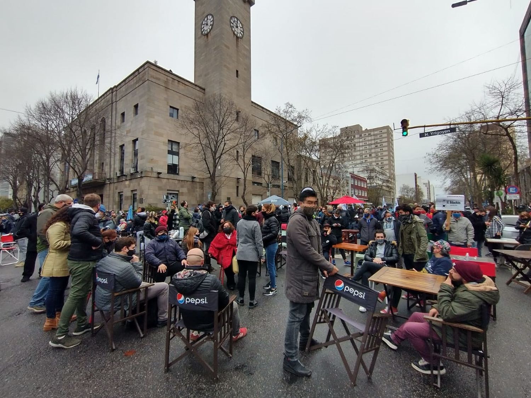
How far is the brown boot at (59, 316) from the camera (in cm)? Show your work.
Endpoints: (55, 318), (76, 315)
Physical size ≈ 34.4 cm
Apparent size = √((76 − 55)² + (318 − 315)²) = 21 px
Focal length ≈ 240 px
Distance from the camera = focal length × physical size ÷ apparent size = 240 × 34.4 ÷ 21 = 393.1 cm
